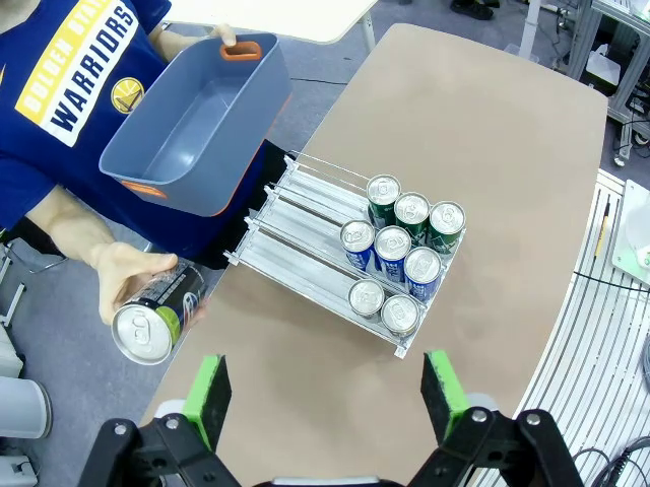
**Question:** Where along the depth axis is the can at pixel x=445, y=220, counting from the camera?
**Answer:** 497 millimeters

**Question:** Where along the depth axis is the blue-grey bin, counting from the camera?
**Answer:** 562 millimeters

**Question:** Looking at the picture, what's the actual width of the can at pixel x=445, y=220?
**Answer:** 47 millimeters

